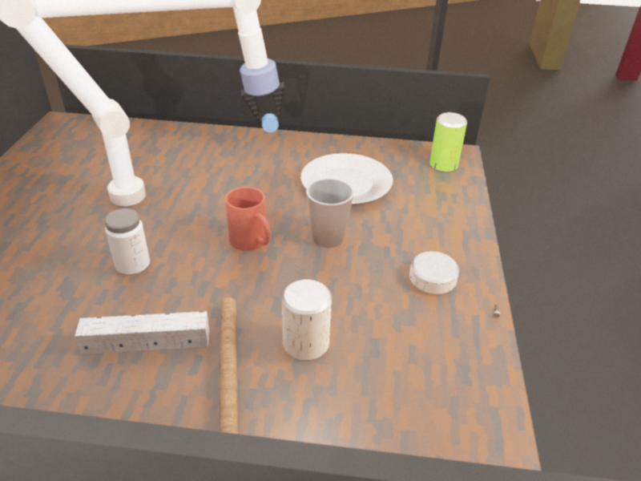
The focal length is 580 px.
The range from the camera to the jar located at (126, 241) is 99.4 cm.
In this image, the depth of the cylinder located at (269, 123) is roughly 130.4 cm.
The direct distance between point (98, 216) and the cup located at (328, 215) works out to 48.5 cm.
